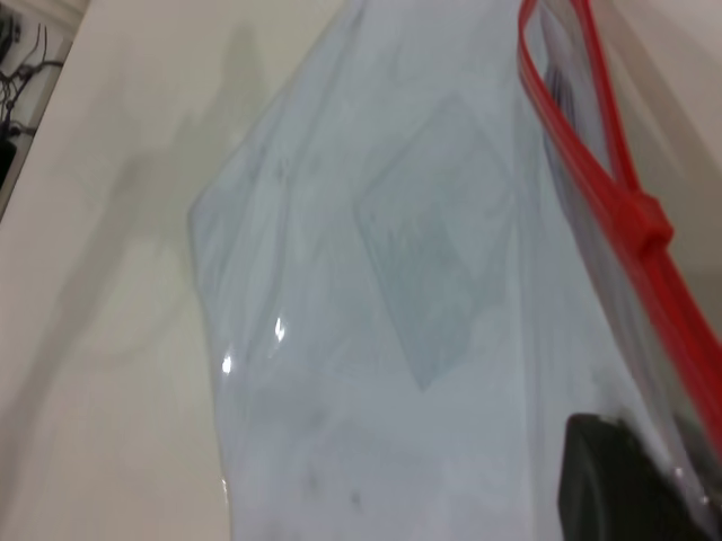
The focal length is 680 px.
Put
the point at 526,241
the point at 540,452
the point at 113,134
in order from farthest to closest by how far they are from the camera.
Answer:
the point at 113,134
the point at 526,241
the point at 540,452

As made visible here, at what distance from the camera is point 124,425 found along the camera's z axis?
15.30 inches

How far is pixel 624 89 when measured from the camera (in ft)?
0.652

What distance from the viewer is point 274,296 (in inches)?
12.09

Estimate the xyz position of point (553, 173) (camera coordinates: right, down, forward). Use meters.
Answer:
(0.061, -0.032, 0.210)

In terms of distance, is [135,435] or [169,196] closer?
[135,435]

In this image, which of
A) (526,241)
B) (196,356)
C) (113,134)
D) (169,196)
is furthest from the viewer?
(113,134)

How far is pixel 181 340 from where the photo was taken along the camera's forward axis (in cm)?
36.6

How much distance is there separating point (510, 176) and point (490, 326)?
0.051m

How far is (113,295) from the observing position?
17.78 inches

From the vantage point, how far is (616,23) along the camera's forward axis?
0.677 feet

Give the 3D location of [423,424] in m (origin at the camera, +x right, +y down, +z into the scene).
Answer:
(0.022, 0.048, 0.220)

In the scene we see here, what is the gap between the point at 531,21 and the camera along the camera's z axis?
0.231 metres

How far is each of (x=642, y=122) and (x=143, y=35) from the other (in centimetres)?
45.6

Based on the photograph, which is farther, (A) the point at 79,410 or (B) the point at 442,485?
(A) the point at 79,410

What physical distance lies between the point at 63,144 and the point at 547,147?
53.7 centimetres

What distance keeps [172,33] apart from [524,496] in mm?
428

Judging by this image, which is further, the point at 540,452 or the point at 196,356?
the point at 196,356

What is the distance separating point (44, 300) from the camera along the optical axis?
55.6 centimetres

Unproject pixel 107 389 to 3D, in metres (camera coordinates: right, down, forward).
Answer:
(-0.150, 0.069, 0.419)

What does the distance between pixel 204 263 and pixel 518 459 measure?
0.726 feet

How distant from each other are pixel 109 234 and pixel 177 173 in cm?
9.2

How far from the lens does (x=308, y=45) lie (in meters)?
0.344
